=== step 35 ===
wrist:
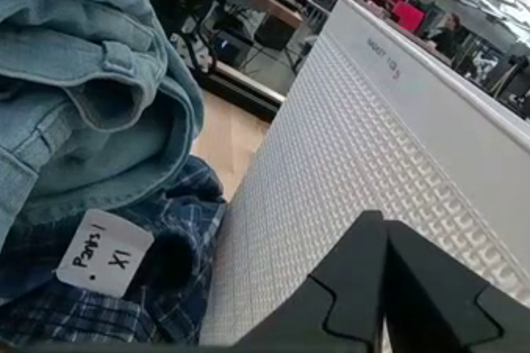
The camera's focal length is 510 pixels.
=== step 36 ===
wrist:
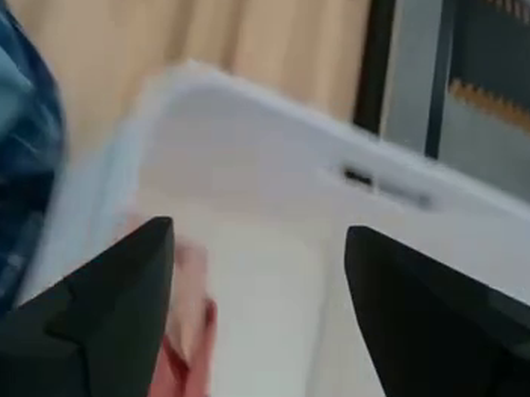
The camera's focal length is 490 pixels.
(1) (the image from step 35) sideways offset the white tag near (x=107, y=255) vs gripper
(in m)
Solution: left 0.133 m
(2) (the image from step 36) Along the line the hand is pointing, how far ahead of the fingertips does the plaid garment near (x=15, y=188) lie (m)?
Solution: 0.160 m
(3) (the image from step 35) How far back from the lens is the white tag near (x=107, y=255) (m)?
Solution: 0.282 m
